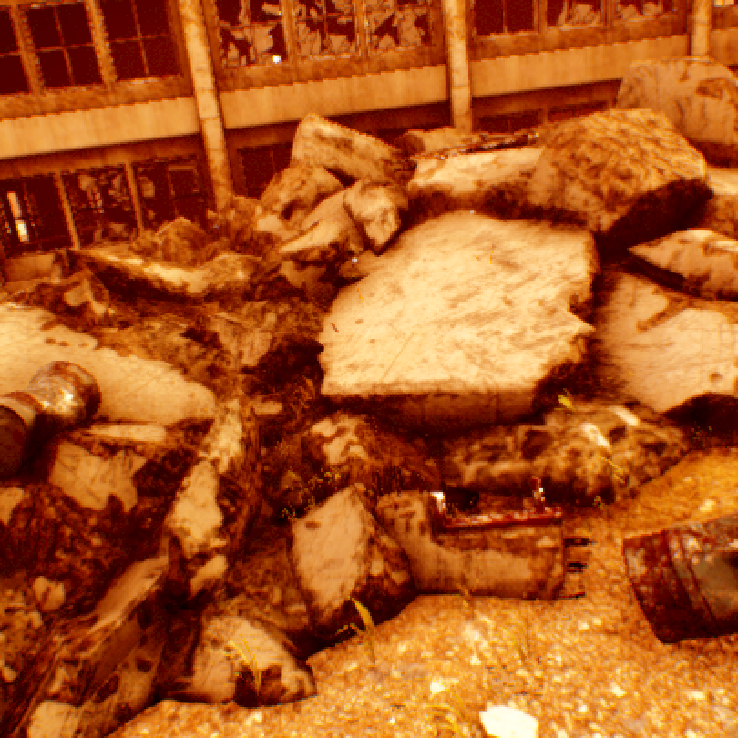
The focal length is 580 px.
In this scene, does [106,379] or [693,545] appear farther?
[106,379]

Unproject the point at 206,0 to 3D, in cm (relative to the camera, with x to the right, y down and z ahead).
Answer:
(-309, -702, 1058)

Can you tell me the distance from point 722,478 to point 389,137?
56.0ft

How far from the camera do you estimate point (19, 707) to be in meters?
3.02

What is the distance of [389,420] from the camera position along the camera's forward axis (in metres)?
5.03

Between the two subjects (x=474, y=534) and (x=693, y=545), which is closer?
(x=693, y=545)

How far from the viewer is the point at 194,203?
61.7 feet

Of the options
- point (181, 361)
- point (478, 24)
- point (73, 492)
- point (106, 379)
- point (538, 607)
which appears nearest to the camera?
point (538, 607)

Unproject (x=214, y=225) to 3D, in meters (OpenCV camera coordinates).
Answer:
(-2.35, -2.20, 8.63)

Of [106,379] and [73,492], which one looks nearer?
[73,492]

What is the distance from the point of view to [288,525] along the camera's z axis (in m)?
4.51

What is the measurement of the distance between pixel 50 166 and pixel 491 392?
10.8 metres

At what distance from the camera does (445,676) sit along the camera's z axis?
316 cm

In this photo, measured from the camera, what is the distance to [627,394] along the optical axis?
4.80 metres

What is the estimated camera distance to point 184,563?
11.7ft

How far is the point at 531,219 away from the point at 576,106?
6.83 meters

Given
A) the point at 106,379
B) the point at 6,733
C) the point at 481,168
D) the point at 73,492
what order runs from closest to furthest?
the point at 6,733
the point at 73,492
the point at 106,379
the point at 481,168

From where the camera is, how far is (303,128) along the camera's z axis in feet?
32.5

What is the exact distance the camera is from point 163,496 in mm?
4151

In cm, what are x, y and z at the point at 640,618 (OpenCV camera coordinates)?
(151, 138, 340)

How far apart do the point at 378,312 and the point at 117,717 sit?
407cm

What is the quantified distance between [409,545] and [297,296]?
11.5 feet

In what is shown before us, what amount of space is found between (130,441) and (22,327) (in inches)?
83.0
